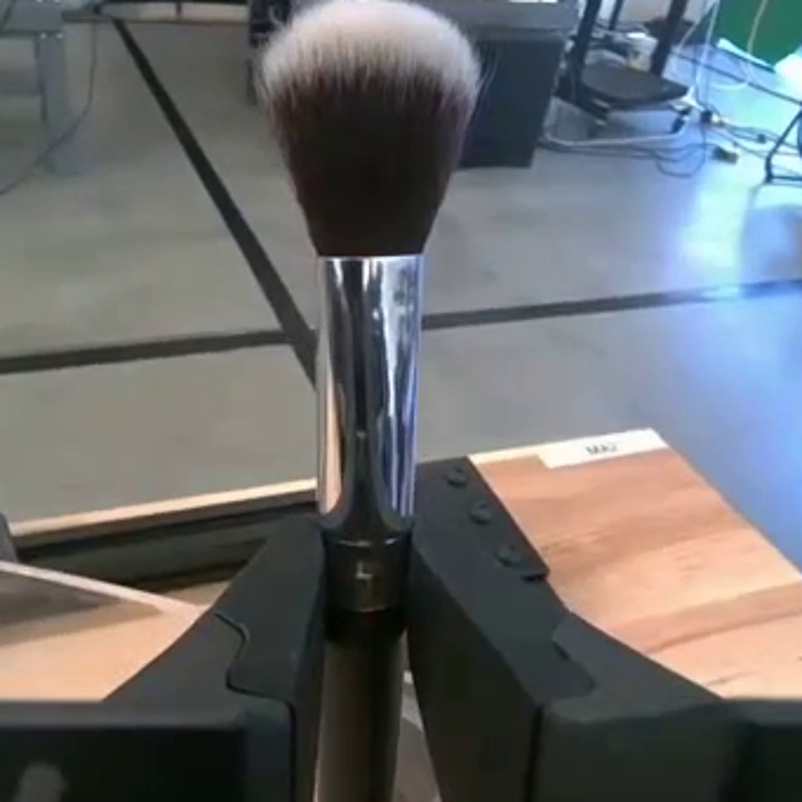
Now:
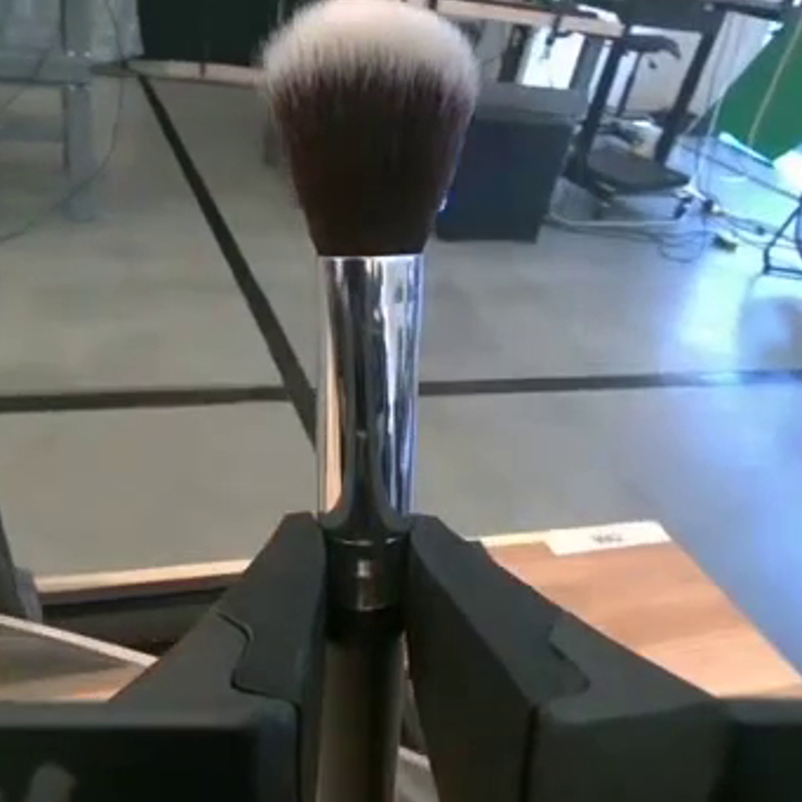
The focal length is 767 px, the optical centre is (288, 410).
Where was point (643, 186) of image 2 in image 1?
[639, 101]
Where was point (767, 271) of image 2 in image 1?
[770, 180]
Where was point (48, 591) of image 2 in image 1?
[26, 533]
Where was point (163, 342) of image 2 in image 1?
[156, 293]
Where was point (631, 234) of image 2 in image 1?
[628, 151]
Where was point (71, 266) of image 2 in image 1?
[58, 222]
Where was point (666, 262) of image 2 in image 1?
[665, 177]
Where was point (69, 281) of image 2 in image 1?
[57, 237]
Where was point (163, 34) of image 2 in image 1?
out of view
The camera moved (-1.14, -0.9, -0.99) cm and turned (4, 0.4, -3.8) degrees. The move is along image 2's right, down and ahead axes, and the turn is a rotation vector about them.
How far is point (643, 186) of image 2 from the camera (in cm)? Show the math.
In image 1: (639, 101)
Lens distortion: small
Corrected for the turn = (639, 101) rotated by (-4, -0.4, 3.8) degrees = (642, 185)
Shift in x = 642 - 643 = -1 px, too small to triangulate
Estimated depth ≈ 344.7 cm
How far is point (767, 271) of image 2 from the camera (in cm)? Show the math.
In image 1: (770, 180)
Lens distortion: small
Corrected for the turn = (770, 180) rotated by (-4, -0.4, 3.8) degrees = (767, 269)
Shift in y = 269 - 271 = -2 px, too small to triangulate
Estimated depth ≈ 336.3 cm
